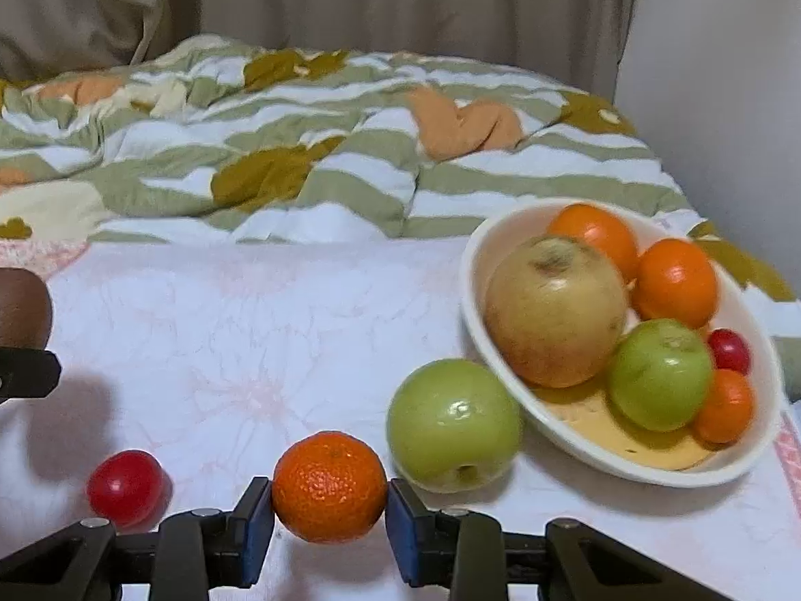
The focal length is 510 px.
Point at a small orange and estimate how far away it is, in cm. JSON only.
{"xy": [328, 480], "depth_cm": 13.0}
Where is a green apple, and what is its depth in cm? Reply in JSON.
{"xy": [453, 418], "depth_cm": 18.3}
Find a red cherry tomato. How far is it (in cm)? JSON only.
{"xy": [127, 483], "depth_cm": 19.2}
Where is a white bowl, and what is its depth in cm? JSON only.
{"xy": [510, 227], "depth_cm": 27.7}
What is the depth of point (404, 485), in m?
0.13
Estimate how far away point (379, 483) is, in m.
0.13
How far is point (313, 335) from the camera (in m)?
0.27
